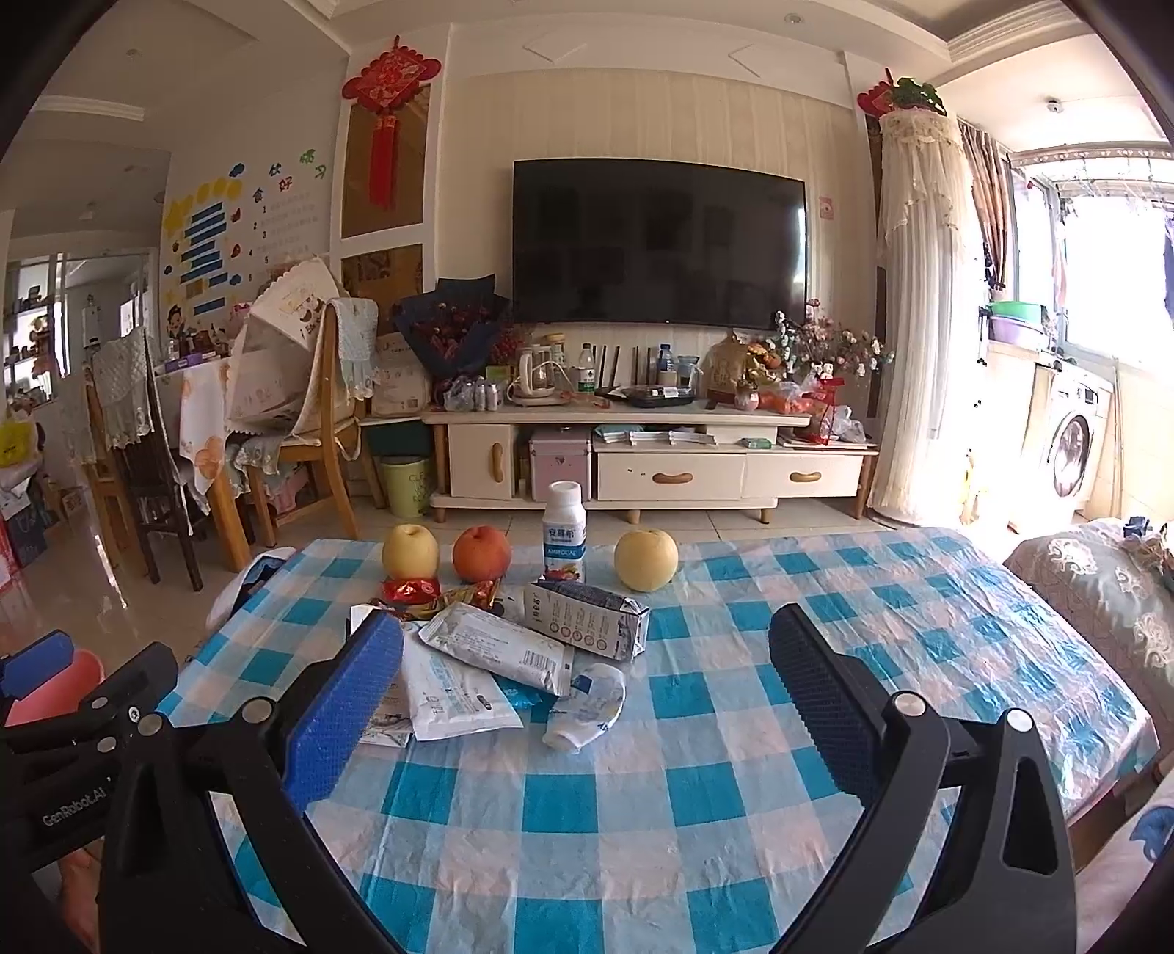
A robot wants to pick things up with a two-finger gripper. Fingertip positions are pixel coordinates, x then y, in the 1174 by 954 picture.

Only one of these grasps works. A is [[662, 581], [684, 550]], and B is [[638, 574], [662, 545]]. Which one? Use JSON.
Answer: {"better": "B", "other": "slips"}

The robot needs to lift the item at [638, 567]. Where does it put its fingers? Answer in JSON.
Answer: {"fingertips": [[610, 553], [682, 558]]}

